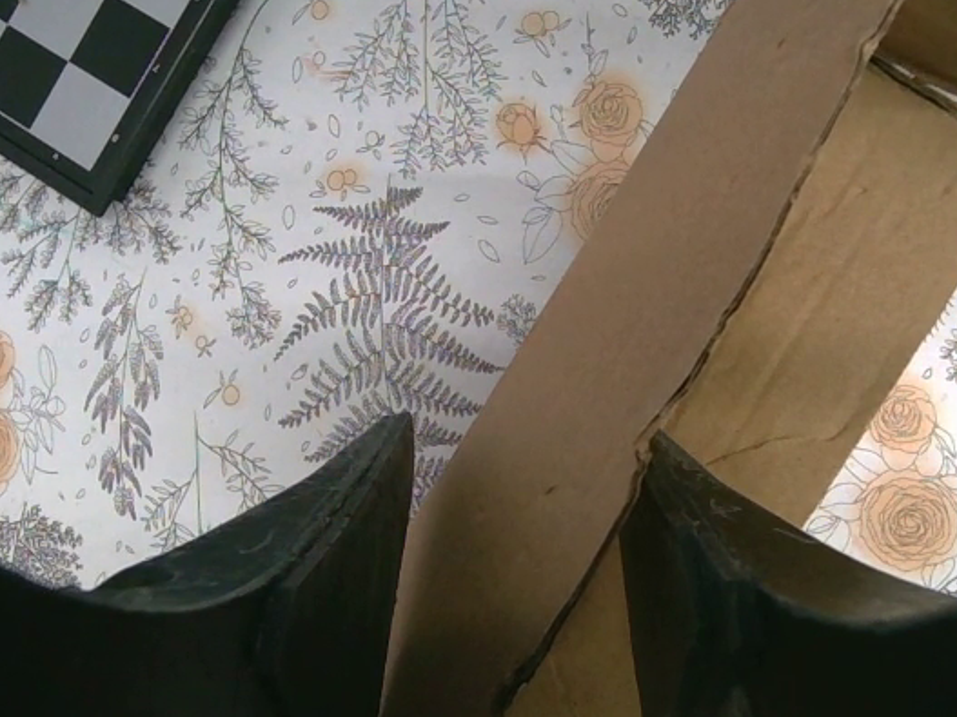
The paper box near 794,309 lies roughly 5.5 centimetres from the fingertips.
